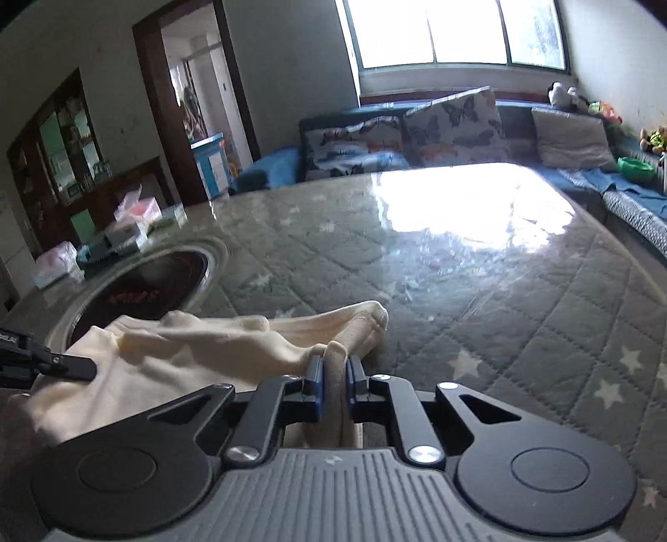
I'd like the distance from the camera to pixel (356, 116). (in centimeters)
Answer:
The camera is 174.4 cm from pixel (356, 116).
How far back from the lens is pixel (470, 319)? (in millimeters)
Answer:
207 mm, roughly.
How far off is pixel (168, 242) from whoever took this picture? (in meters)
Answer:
About 0.484 m.
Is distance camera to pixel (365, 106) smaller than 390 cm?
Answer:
Yep
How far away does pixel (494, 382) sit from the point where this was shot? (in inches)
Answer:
I'd estimate 6.3 in.
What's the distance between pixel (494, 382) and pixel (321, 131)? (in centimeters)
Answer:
approx 192.0 cm
